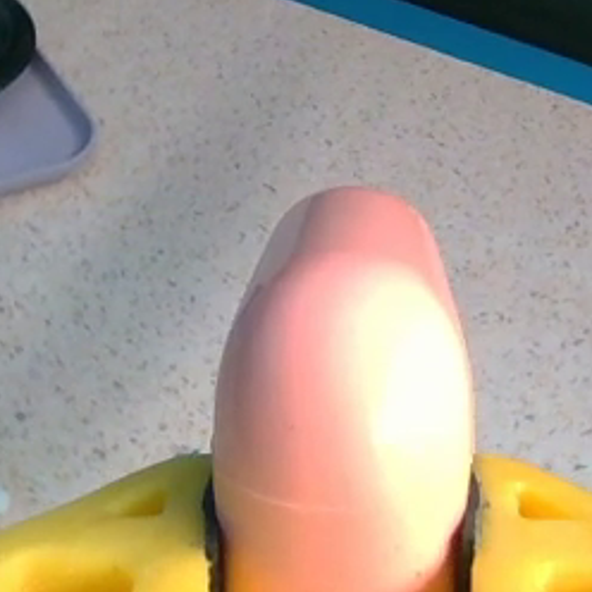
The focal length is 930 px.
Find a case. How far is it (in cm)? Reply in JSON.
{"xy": [347, 440], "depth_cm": 6.6}
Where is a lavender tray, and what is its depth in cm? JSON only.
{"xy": [8, 149], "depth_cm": 49.6}
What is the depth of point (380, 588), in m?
0.07
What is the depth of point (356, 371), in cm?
6.8
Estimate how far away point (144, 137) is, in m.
0.53
